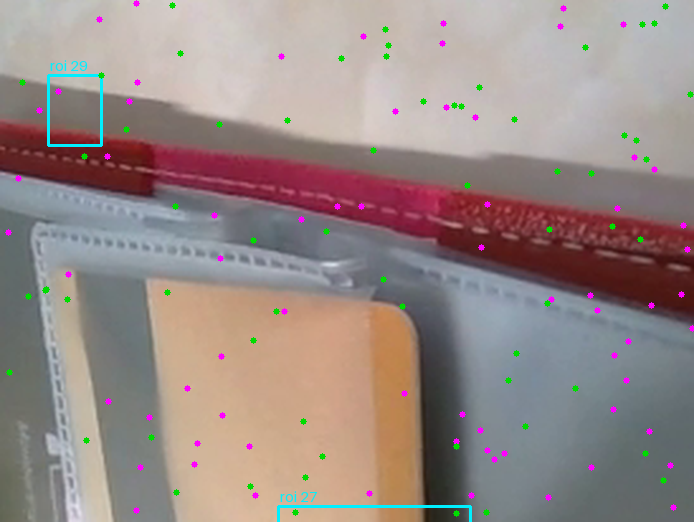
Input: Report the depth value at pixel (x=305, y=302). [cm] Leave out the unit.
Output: 9.1
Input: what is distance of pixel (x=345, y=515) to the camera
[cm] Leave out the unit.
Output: 9.1
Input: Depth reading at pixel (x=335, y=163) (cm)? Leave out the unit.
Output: 10.2
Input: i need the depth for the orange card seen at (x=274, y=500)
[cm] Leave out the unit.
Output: 9.8
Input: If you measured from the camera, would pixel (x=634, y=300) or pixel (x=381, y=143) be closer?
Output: pixel (x=634, y=300)
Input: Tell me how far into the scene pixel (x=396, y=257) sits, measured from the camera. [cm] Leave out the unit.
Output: 9.0
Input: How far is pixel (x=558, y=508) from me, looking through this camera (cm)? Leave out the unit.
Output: 8.0
